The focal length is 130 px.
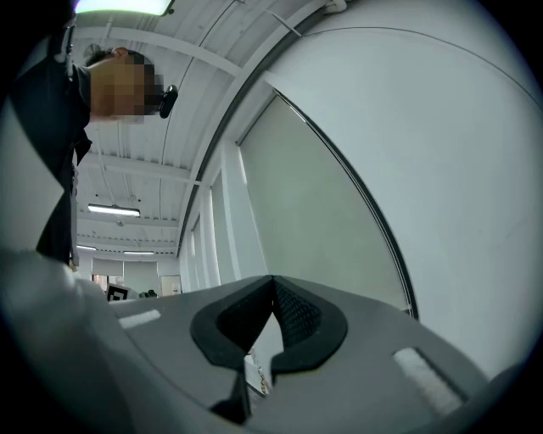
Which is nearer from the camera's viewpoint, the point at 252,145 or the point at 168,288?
the point at 252,145

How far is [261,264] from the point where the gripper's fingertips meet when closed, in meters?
0.760

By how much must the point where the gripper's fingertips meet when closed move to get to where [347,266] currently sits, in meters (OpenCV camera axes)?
(0.317, 0.166, 0.377)

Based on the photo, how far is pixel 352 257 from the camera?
0.474m

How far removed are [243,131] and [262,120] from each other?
288 mm

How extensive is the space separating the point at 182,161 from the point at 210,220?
1.020 metres

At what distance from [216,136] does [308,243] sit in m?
1.567

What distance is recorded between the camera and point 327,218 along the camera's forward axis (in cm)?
57.4

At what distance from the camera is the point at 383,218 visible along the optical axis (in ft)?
1.314

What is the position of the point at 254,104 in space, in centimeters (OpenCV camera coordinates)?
(-20.1, -107.7, 100.7)

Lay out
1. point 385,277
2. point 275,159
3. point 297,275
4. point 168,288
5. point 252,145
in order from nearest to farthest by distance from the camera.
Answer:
point 385,277 → point 297,275 → point 275,159 → point 252,145 → point 168,288

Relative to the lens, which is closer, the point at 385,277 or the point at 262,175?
the point at 385,277

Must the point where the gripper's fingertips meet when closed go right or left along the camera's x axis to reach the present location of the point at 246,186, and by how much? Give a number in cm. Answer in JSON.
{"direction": "left", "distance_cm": 24.1}

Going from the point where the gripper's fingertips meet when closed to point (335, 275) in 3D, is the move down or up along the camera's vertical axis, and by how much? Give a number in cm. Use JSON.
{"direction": "down", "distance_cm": 21.6}

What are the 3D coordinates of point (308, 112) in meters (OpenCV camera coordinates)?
(0.145, -0.447, 0.457)

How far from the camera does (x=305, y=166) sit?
687 mm

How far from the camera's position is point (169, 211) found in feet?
7.945

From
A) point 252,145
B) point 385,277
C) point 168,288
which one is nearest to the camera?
point 385,277

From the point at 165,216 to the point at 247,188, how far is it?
2788mm

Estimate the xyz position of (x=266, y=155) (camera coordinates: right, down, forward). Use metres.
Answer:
(-0.062, -0.469, 0.946)

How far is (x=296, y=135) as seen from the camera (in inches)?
29.40

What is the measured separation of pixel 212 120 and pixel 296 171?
1150 mm

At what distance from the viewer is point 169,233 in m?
3.209

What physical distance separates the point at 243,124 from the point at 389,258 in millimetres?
1563

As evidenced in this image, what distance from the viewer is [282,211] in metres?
0.776

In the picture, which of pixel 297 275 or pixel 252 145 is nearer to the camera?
pixel 297 275

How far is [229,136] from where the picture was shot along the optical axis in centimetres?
125.0
